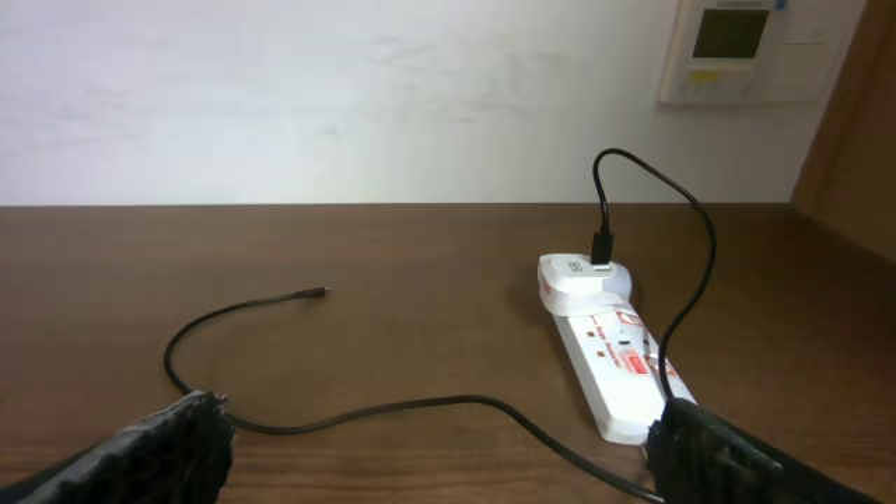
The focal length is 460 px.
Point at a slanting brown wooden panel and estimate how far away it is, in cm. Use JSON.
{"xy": [858, 140], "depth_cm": 55.2}
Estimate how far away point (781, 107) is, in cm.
58.8
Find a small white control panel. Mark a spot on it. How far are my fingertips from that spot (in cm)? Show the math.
Where the fingertips would meet: at (443, 417), depth ≈ 9.5 cm
Small white control panel: at (735, 51), depth ≈ 54.3 cm
Forward = object depth − fingertip depth = 54.3 − 9.5 = 44.8 cm
Right of the fingertips ≈ 35.2 cm
Down from the fingertips ≈ -27.6 cm
Distance = √(forward² + right² + down²) = √(44.8² + 35.2² + (-27.6)²) = 63.3 cm
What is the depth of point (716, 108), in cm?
58.4
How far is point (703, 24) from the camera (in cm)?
52.5
